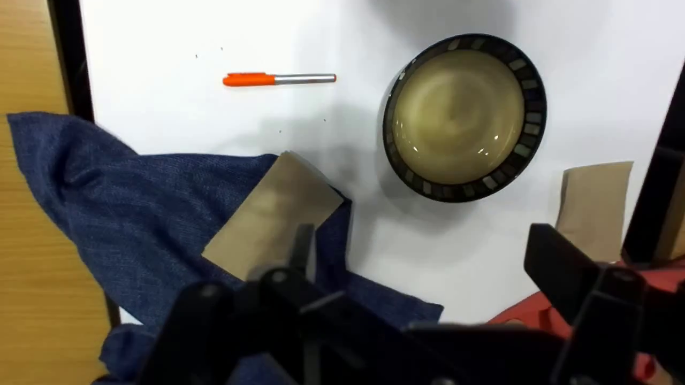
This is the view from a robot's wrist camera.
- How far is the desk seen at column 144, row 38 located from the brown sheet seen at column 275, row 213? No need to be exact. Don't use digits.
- Twenty-six centimetres.
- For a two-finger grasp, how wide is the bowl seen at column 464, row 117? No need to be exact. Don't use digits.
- Twenty centimetres.
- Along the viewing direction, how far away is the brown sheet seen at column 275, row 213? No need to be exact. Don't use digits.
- Fifty-one centimetres.
